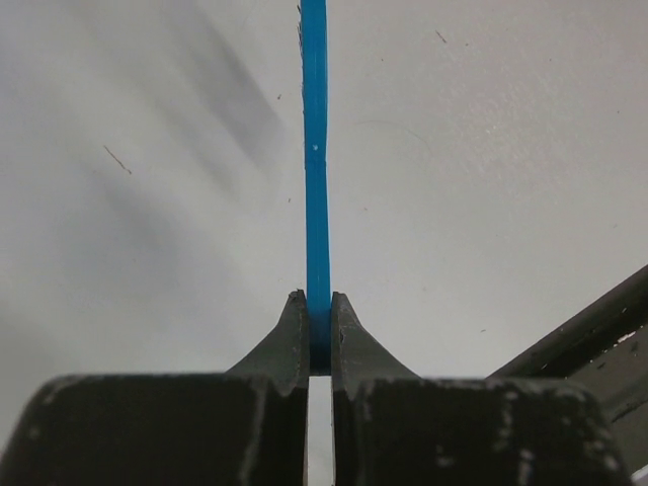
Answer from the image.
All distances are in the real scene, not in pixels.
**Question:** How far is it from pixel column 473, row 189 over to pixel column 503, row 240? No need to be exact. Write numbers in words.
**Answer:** Five centimetres

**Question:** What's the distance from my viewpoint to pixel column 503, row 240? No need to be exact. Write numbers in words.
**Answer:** Thirty centimetres

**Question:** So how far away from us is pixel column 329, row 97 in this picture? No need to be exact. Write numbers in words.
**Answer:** Twenty-seven centimetres

